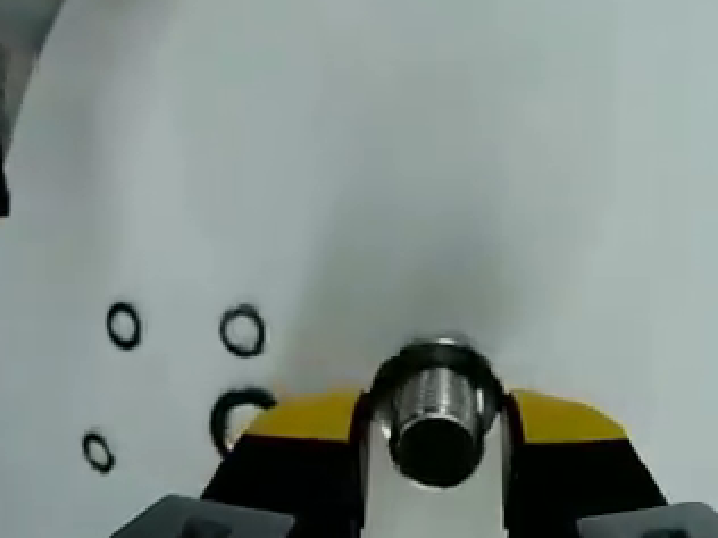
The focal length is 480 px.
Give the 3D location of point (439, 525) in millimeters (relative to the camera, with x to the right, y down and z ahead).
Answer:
(25, 93, 153)

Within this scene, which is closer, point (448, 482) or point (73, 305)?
point (448, 482)

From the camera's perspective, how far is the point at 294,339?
6.36 inches

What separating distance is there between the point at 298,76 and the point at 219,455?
142 millimetres

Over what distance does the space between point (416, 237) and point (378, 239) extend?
0.013 m

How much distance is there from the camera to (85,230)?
7.03 inches

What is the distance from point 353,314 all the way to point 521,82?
0.096 meters

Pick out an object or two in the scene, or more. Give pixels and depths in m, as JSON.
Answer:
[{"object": "big bolt", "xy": [437, 418], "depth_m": 0.090}]

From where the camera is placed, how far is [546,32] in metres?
0.146

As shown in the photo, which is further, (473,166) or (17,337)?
(17,337)

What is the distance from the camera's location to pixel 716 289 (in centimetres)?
13.5

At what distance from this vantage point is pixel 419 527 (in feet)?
0.506

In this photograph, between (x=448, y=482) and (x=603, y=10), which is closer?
(x=448, y=482)

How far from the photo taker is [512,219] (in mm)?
149

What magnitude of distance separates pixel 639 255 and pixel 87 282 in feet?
0.684

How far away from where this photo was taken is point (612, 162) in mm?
142

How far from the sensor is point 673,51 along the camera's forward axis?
0.448 ft

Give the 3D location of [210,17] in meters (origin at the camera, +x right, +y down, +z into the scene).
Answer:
(-0.063, -0.098, 0.169)
